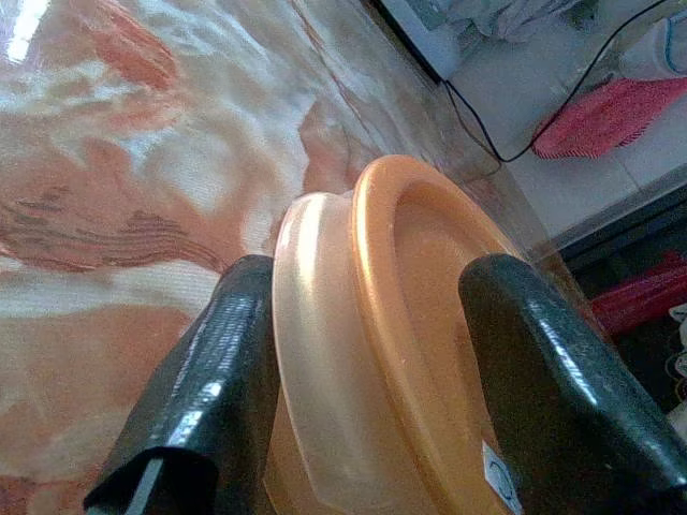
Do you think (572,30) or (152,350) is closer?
(152,350)

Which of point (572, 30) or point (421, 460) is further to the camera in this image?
point (572, 30)

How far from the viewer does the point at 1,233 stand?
0.10 m

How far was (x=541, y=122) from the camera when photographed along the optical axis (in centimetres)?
79.4

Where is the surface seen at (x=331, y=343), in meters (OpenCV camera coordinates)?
(-0.002, 0.016, 0.078)

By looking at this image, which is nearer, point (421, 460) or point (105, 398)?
point (421, 460)

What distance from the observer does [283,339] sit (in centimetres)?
8.0

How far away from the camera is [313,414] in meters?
0.08

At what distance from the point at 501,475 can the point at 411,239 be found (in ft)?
0.23

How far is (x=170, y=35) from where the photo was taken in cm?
18.4

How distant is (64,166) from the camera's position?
115 millimetres

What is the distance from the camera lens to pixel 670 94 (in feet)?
2.20

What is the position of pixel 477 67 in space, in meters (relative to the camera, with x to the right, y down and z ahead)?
(0.268, -0.382, 0.870)

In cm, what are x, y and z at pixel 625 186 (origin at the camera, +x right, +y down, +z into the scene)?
(48.8, -12.1, 74.4)

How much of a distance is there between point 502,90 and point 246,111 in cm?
78.1

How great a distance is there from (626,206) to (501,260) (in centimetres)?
81.0

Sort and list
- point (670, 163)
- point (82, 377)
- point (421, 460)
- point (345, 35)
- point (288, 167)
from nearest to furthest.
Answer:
point (421, 460)
point (82, 377)
point (288, 167)
point (345, 35)
point (670, 163)

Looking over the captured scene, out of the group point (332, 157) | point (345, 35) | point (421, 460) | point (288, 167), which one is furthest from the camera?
point (345, 35)

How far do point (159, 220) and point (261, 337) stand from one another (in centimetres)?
7.2

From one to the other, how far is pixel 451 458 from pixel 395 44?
0.58 meters

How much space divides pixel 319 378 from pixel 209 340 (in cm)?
2.0

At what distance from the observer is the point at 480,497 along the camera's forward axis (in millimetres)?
70

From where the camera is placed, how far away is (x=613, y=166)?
75.2 centimetres
